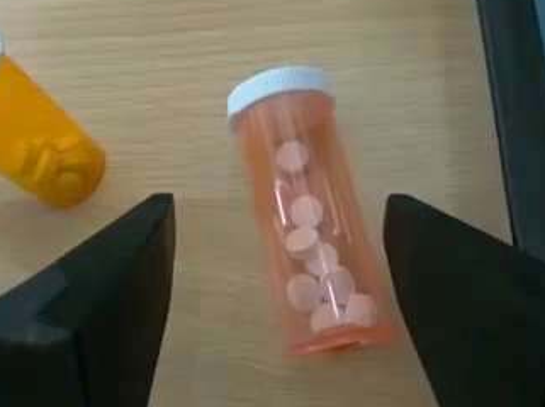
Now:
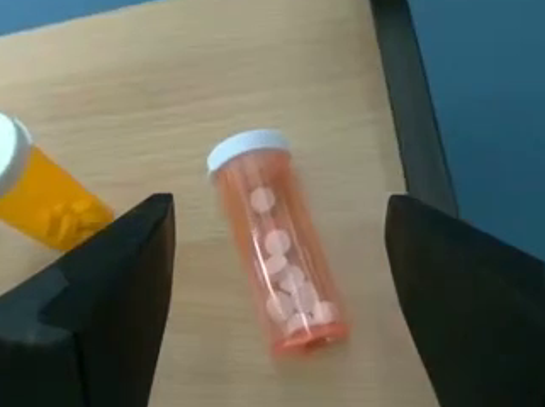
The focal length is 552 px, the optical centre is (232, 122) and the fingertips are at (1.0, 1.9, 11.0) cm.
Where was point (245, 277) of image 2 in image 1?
[264, 250]
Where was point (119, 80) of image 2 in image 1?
out of view
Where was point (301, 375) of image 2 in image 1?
[325, 382]
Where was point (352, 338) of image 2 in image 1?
[394, 342]
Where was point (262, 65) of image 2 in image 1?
out of view
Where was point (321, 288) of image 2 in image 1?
[358, 276]
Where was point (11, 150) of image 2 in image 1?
out of view
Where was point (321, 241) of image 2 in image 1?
[364, 214]
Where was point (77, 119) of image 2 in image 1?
[75, 38]
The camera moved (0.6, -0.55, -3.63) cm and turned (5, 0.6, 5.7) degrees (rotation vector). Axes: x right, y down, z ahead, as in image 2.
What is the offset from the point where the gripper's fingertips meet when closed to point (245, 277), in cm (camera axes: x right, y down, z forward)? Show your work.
In image 1: (264, 250)
Lens distortion: small
Without the rotation = (264, 250) rotated by (-5, -0.6, -5.7) degrees = (274, 298)
Disparity in x = 274 - 245 = 29 px
Pixels from centre = 274 - 232 = 42 px
Depth = (focal length × move right - pixels from centre × move ahead) / disparity = (552 × 0.6 - 42 × (-3.63)) / 29 = (331.2 - (-152.46)) / 29 = 483.66 / 29 = 16.7 cm
Right of the camera = (x - centre x) × depth / focal length = (245 - 232) × 16.7 / 552 = 0.4 cm
Down from the camera = (y - centre y) × depth / focal length = (277 - 122) × 16.7 / 552 = 4.7 cm
Offset = (right, down, depth) - fingertips = (0.4, 4.7, 16.7) - (1.0, 1.9, 11.0) = (-0.6, 2.8, 5.7) cm
If I closed now, would that point be between the fingertips? no
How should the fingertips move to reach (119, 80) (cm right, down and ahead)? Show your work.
In image 1: out of view, so can't triangulate
Depth by eye ≈ 21.8 cm
Right of the camera = (x - centre x) × depth / focal length = (119 - 232) × 21.8 / 552 = -4.5 cm
Down from the camera = (y - centre y) × depth / focal length = (80 - 122) × 21.8 / 552 = -1.7 cm
Offset = (right, down, depth) - fingertips = (-4.5, -1.7, 21.8) - (1.0, 1.9, 11.0) = (-5.5, -3.6, 10.8) cm
If I closed now, would that point be between the fingertips? no
